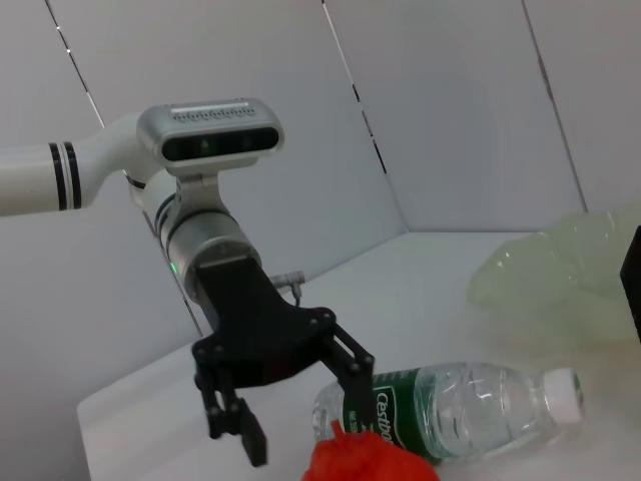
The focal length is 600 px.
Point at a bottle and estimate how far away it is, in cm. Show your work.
Pixel: (471, 404)
Edge pixels: (314, 434), (581, 390)
Span in the image = sqrt((581 - 314)^2 + (434 - 390)^2) = 271 px
Actual span: about 18.4 cm
Distance from the camera = focal length * actual span / span in the image = 600 * 18.4 / 271 = 40.7 cm
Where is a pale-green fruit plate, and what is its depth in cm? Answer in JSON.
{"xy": [561, 276], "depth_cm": 57.6}
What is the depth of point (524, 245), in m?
0.595
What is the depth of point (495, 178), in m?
0.822
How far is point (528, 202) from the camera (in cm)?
78.6
